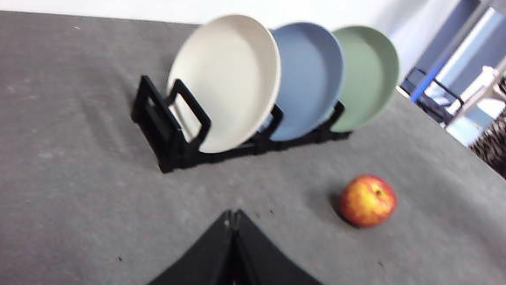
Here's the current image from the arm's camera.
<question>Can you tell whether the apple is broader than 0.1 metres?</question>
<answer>no</answer>
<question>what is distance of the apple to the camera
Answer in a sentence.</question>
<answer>It's 0.557 metres away.</answer>
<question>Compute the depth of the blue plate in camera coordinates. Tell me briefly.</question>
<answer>Roughly 0.653 metres from the viewpoint.</answer>
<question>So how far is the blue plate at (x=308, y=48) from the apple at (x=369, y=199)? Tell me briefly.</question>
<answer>~0.262 metres</answer>
